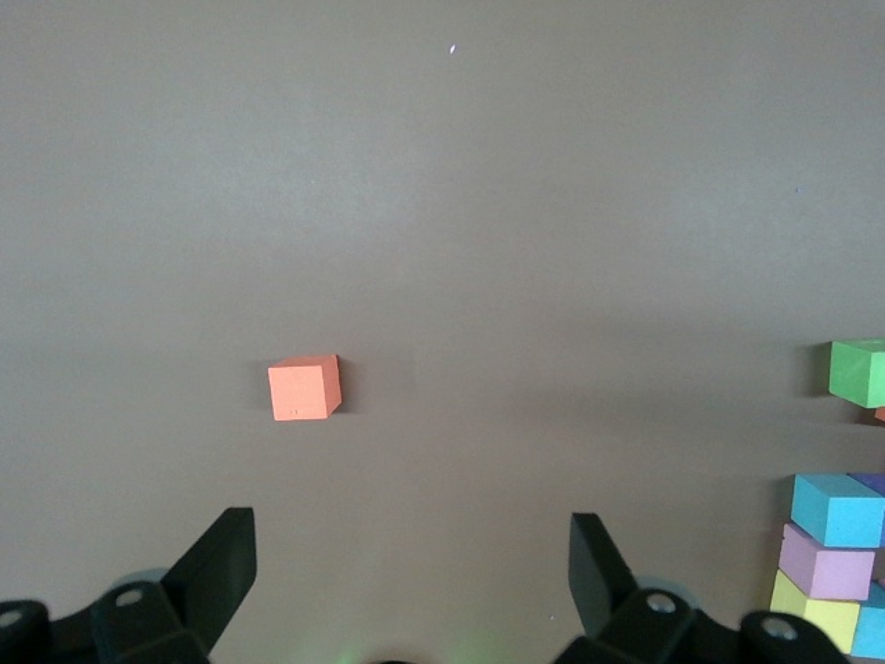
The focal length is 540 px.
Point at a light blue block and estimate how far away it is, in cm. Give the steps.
Location: (837, 511)
Edge pixels: (837, 475), (837, 547)
Apparent span = 547 - 475 = 72 px
True span: about 8.2 cm
Depth = focal length * true span / apparent span = 540 * 8.2 / 72 = 61.5 cm
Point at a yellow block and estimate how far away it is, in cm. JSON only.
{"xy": [834, 616], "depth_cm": 59.8}
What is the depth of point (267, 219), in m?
0.608
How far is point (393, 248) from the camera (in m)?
0.607
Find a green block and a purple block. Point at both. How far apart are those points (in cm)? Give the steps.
Green block: at (859, 358), depth: about 55.9 cm
Purple block: at (824, 573), depth: about 58.6 cm
Difference in the image plane: about 23.8 cm
Depth difference = 58.6 - 55.9 = 2.7 cm
Distance = sqrt(difference in the image plane^2 + depth difference^2) = sqrt(23.8^2 + 2.7^2) = 24.0 cm
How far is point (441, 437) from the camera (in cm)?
64.4
